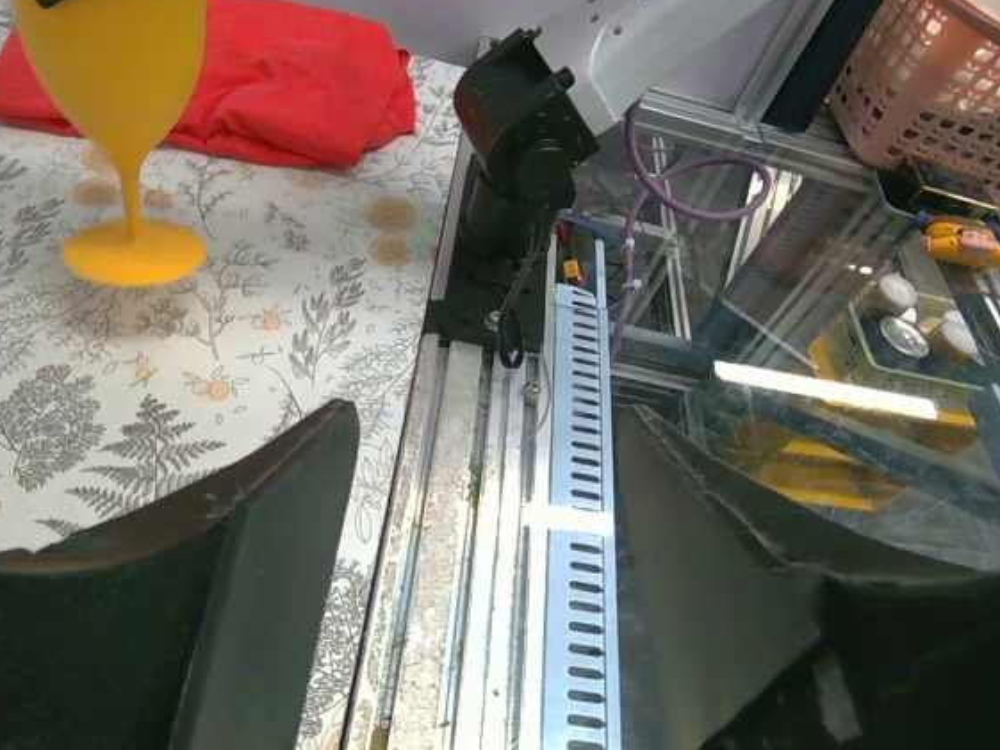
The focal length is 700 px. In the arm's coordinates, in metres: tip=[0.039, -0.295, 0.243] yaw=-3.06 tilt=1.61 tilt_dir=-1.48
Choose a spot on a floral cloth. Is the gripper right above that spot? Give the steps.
Floral cloth: pixel (50, 371)
Spot straight below the gripper: (370, 703)
Gap right in the image ≈ -0.196 m
Gap up in the image ≈ 0.154 m
Image right, in the arm's axes = (cos(yaw), sin(yaw)) = (cos(-3.06), sin(-3.06)) = (-0.997, -0.082)
Image up, in the arm's axes = (-sin(yaw), cos(yaw)) = (0.082, -0.997)
Move = gap right * image right + gap up * image up = -0.196 * (-0.997, -0.082) + 0.154 * (0.082, -0.997) = (0.208, -0.137) m
Goal = tip + move = (0.039, -0.295) + (0.208, -0.137) = (0.247, -0.432) m
Distance to move = sqrt(0.208^2 + (-0.137)^2) = 0.249 m
Lined up (within 0.02 m)? 0.249 >= 0.02, so no
